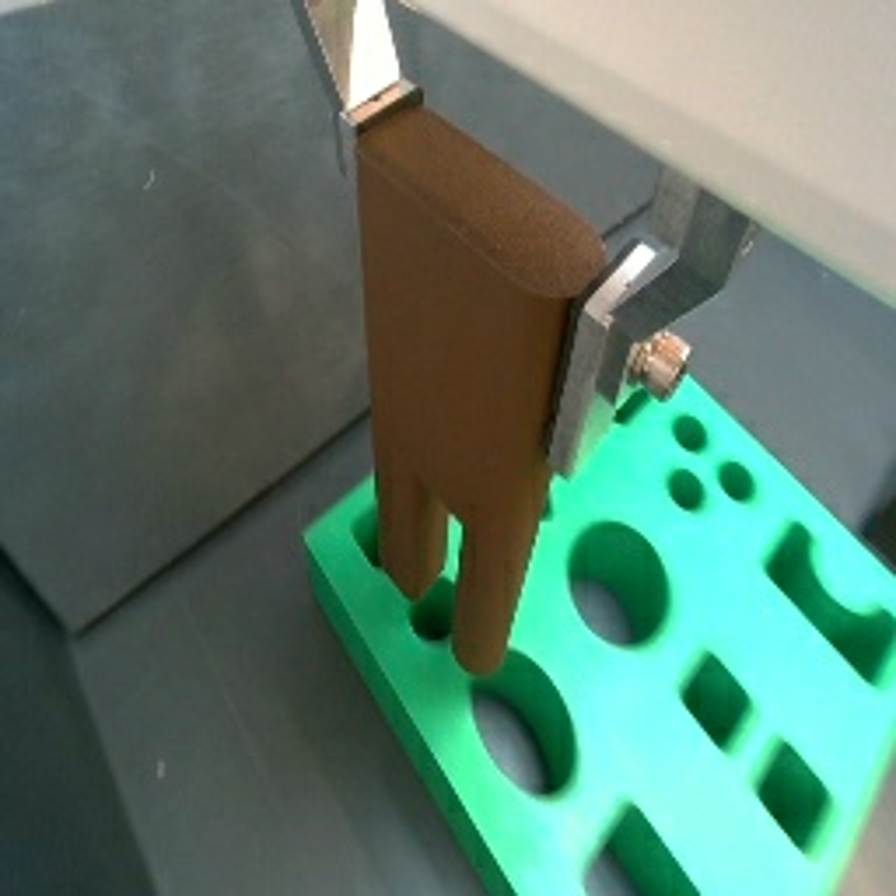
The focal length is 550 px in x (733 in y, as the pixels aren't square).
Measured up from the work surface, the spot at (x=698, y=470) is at 5.1 centimetres.
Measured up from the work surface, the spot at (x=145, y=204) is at 11.5 centimetres.
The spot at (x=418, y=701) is 5.0 centimetres above the work surface.
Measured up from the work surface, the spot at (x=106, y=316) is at 9.0 centimetres.
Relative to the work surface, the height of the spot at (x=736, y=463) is 5.0 centimetres.
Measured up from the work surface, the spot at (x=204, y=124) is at 13.0 centimetres.
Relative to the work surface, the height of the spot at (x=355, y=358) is 2.9 centimetres.
